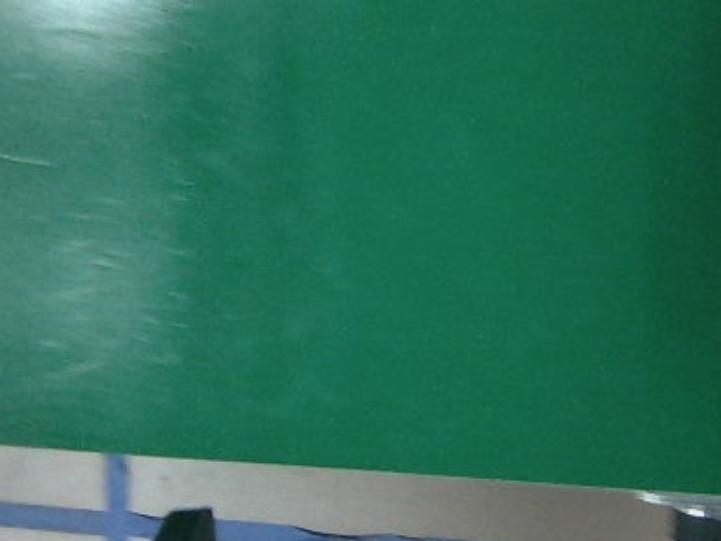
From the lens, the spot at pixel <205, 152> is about 0.28 m away.
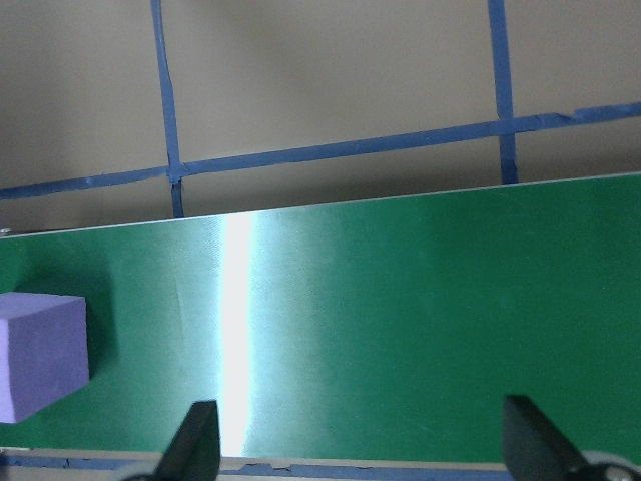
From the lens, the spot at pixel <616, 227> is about 0.23 m away.
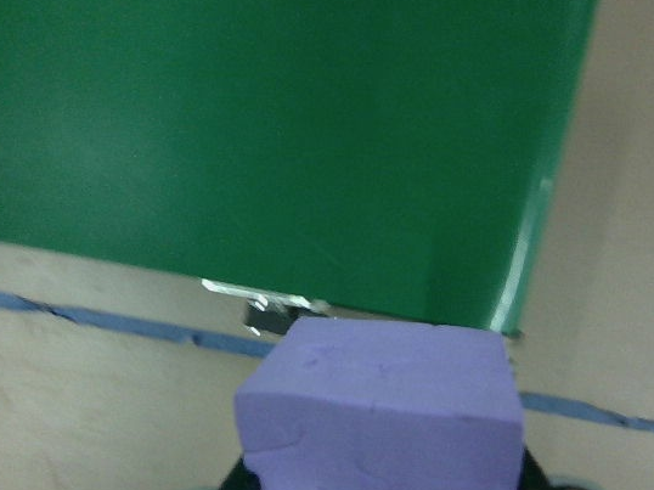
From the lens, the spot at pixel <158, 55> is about 0.23 m away.
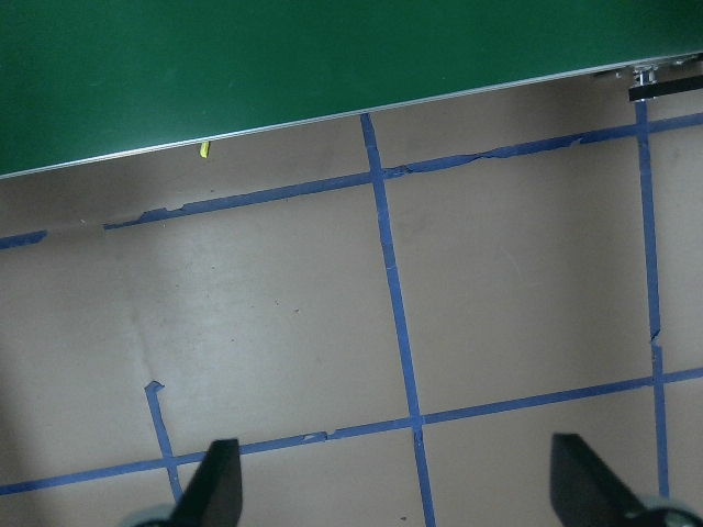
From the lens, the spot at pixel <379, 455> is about 0.51 m away.
